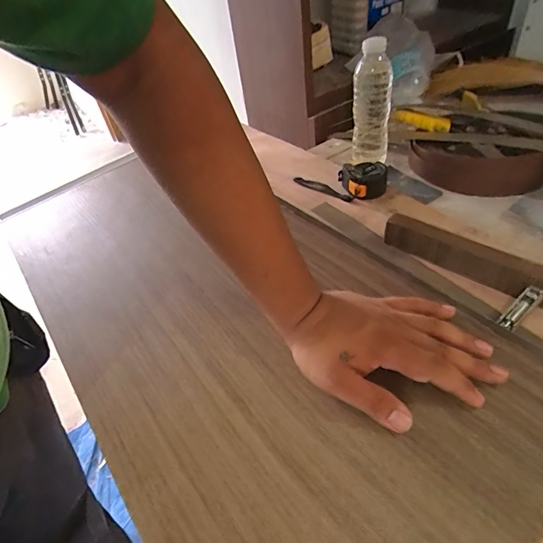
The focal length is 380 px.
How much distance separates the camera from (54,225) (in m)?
0.588

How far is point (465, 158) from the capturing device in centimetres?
53.6

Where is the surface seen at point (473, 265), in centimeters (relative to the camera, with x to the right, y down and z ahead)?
(21.7, -0.6, 40.9)

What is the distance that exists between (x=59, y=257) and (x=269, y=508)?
42.5 cm

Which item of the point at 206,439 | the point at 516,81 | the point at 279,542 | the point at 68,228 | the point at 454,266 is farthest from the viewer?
the point at 516,81

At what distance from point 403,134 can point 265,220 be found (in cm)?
48.4

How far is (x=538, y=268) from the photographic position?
0.378 metres

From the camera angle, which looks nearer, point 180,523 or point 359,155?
point 180,523

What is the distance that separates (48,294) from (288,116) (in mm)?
611

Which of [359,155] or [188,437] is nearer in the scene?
[188,437]

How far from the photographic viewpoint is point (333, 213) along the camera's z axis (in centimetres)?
54.6

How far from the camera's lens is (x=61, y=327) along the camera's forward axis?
0.426 metres

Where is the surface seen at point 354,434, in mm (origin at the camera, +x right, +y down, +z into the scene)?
(64, 126, 296)

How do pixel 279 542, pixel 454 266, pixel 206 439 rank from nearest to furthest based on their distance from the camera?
pixel 279 542 → pixel 206 439 → pixel 454 266

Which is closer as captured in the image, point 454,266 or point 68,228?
point 454,266

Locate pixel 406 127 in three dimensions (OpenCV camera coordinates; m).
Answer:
(0.234, -0.249, 0.663)

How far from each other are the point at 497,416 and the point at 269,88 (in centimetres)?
78.3

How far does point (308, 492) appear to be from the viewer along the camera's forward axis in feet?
0.901

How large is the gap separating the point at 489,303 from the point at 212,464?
0.312 meters

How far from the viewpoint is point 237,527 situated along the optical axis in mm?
265

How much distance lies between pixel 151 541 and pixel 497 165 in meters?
0.568

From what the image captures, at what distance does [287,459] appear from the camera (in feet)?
0.957

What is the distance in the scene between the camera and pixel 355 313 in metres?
0.320
